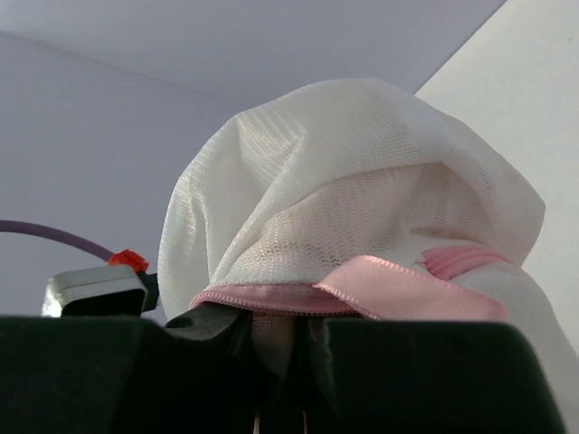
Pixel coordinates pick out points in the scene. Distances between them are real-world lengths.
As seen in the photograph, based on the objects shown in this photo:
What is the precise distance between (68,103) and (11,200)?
22.6 cm

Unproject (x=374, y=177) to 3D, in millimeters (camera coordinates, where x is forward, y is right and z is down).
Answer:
(103, 22, -11)

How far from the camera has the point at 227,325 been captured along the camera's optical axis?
7.2cm

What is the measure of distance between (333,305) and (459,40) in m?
0.610

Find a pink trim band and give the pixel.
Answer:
(362, 291)

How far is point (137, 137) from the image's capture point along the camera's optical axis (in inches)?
29.66

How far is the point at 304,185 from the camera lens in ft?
0.321

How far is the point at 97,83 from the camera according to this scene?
760 mm

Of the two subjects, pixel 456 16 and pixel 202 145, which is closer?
pixel 456 16

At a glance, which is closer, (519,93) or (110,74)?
(519,93)

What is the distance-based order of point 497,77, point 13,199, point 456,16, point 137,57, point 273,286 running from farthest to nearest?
point 137,57
point 13,199
point 456,16
point 497,77
point 273,286

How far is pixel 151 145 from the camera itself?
0.759 meters

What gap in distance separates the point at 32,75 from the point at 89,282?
771 mm

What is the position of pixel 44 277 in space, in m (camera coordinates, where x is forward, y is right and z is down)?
(0.628, -0.450, 0.111)

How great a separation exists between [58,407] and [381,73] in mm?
709

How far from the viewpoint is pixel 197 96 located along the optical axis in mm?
820

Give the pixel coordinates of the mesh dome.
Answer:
(353,190)

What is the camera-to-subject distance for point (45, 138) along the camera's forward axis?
70.0 centimetres

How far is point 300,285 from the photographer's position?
8.4 cm
